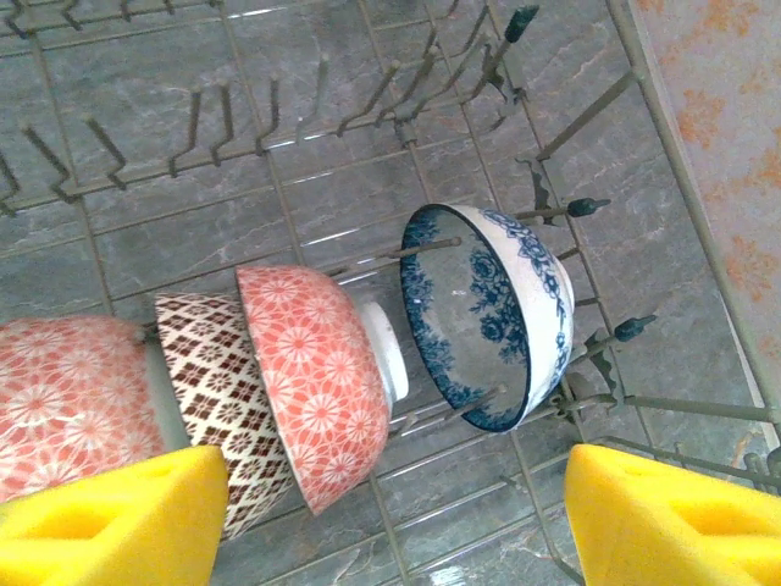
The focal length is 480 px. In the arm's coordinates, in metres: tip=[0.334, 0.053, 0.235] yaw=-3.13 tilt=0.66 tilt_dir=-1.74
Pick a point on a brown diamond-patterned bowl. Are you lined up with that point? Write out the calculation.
Brown diamond-patterned bowl: pixel (210, 360)
Where the gripper would land if lowered vertically: (363, 426)
Offset right in the picture ≈ -0.059 m
Offset up in the picture ≈ 0.024 m
Picture right, in the arm's axes = (cos(yaw), sin(yaw)) = (cos(-3.13), sin(-3.13)) = (-1.000, -0.012)
Picture up, in the arm's axes = (-sin(yaw), cos(yaw)) = (0.012, -1.000)
Move = offset right × picture right + offset up × picture up = -0.059 × (-1.000, -0.012) + 0.024 × (0.012, -1.000) = (0.059, -0.023) m
New position = tip + move = (0.334, 0.053) + (0.059, -0.023) = (0.393, 0.030) m
Length of the move = √(0.059² + (-0.023)²) = 0.063 m
Lined up (within 0.02 m)? 0.063 ≥ 0.02, so no
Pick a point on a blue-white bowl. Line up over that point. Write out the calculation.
Blue-white bowl: pixel (489, 299)
Where the gripper would land if lowered vertically: (363, 426)
Offset right in the picture ≈ 0.080 m
Offset up in the picture ≈ 0.064 m
Picture right, in the arm's axes = (cos(yaw), sin(yaw)) = (cos(-3.13), sin(-3.13)) = (-1.000, -0.012)
Picture up, in the arm's axes = (-sin(yaw), cos(yaw)) = (0.012, -1.000)
Move = offset right × picture right + offset up × picture up = 0.080 × (-1.000, -0.012) + 0.064 × (0.012, -1.000) = (-0.079, -0.065) m
New position = tip + move = (0.334, 0.053) + (-0.079, -0.065) = (0.255, -0.012) m
Length of the move = √((-0.079)² + (-0.065)²) = 0.102 m
Lined up before the move (within 0.02 m)? 0.102 ≥ 0.02, so no
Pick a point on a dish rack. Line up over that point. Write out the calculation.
Dish rack: pixel (443, 88)
Where the gripper would land if lowered vertically: (363, 426)
Offset right in the picture ≈ 0.067 m
Offset up in the picture ≈ 0.234 m
Picture right, in the arm's axes = (cos(yaw), sin(yaw)) = (cos(-3.13), sin(-3.13)) = (-1.000, -0.012)
Picture up, in the arm's axes = (-sin(yaw), cos(yaw)) = (0.012, -1.000)
Move = offset right × picture right + offset up × picture up = 0.067 × (-1.000, -0.012) + 0.234 × (0.012, -1.000) = (-0.064, -0.235) m
New position = tip + move = (0.334, 0.053) + (-0.064, -0.235) = (0.270, -0.182) m
Length of the move = √((-0.064)² + (-0.235)²) = 0.244 m
Lined up before the move (within 0.02 m)? 0.244 ≥ 0.02, so no
